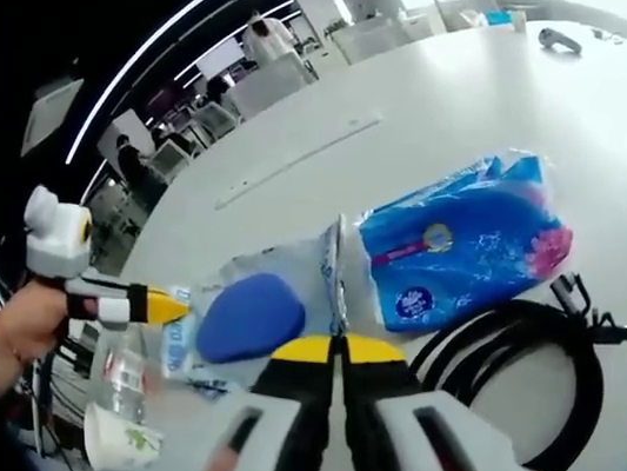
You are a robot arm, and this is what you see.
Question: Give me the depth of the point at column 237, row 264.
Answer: ~9.1 inches

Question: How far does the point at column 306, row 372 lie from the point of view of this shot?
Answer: ~3.2 inches

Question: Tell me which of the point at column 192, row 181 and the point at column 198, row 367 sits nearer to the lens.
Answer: the point at column 198, row 367

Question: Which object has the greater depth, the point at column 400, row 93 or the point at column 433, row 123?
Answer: the point at column 400, row 93

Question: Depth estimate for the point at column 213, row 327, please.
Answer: ~7.6 inches

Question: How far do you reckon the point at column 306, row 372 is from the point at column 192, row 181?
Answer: ~28.1 inches

